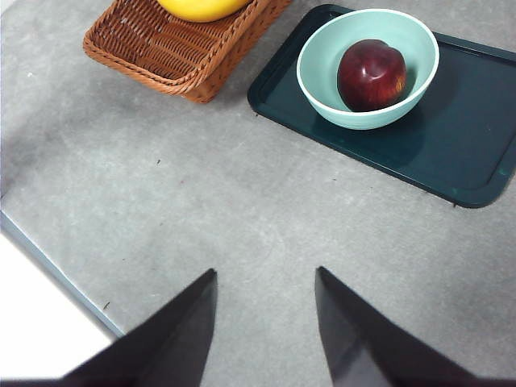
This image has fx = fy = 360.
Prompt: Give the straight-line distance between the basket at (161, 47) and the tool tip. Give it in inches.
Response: 17.1 inches

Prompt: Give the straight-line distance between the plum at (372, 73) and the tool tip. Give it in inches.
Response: 9.8 inches

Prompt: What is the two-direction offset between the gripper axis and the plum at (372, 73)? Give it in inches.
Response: right by 3.6 inches; up by 2.1 inches

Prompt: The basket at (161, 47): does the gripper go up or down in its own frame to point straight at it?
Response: up

